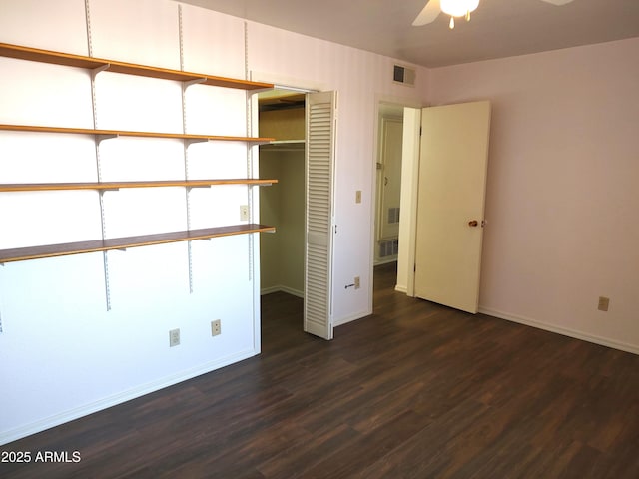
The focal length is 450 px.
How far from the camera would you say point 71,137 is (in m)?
2.51

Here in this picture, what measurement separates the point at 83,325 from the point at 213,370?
997mm

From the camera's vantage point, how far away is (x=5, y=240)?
236cm

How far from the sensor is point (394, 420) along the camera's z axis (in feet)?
8.91

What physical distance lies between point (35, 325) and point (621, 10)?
4034 millimetres

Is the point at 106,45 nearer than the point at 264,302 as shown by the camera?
Yes

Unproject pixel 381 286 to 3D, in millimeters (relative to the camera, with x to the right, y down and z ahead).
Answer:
(775, 589, 5602)

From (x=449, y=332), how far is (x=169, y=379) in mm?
2452

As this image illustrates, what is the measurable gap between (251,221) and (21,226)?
148cm

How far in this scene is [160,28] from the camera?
2.79 meters

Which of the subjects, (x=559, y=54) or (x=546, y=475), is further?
(x=559, y=54)

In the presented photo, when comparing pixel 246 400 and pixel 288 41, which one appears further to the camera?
pixel 288 41

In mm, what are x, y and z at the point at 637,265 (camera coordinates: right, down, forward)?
(2600, 216, 3686)

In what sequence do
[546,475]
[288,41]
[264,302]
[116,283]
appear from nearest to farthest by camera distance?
[546,475]
[116,283]
[288,41]
[264,302]

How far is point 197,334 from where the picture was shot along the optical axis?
10.5 ft

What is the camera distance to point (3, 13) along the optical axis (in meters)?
2.24

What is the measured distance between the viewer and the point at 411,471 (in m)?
2.27

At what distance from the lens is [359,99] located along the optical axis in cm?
409

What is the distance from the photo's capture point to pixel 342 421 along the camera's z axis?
270 centimetres

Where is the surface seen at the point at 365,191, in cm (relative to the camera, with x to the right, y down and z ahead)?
(44, -46, 431)

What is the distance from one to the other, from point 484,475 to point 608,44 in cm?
346

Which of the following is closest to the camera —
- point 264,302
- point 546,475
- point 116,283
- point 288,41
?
point 546,475

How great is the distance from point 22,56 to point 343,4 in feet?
6.00
